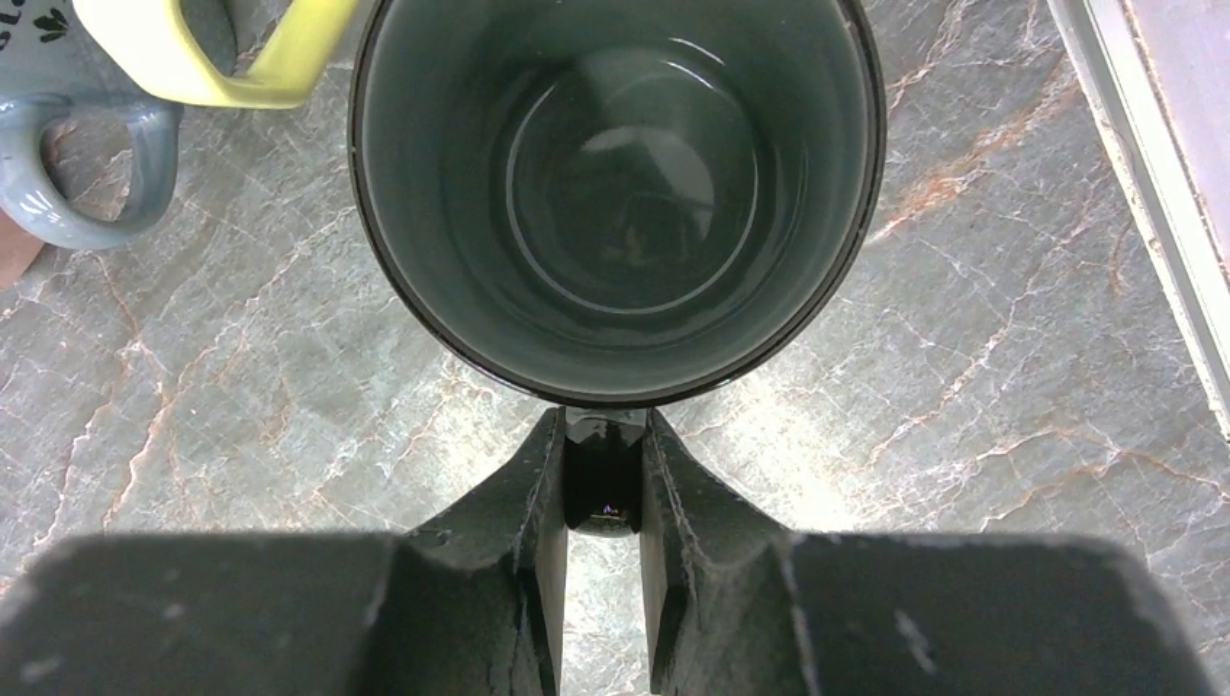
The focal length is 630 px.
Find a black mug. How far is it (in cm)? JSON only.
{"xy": [617, 151], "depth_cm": 14.4}
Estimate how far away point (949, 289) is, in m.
0.19
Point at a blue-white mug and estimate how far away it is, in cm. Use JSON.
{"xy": [61, 79], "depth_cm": 13.7}
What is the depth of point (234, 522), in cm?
22.7
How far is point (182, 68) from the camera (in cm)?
10.3
